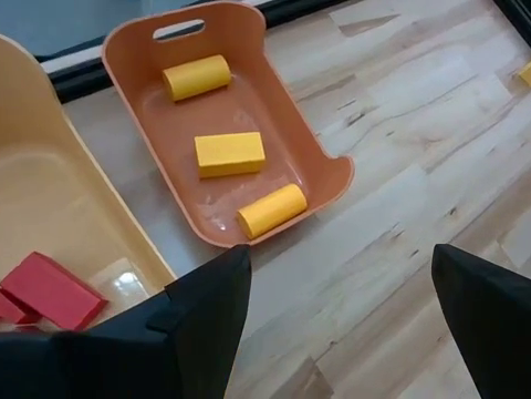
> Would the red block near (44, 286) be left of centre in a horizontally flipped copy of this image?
no
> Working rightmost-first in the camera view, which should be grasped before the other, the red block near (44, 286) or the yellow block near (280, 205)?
the yellow block
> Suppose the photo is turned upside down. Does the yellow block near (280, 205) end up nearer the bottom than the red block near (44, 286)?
yes
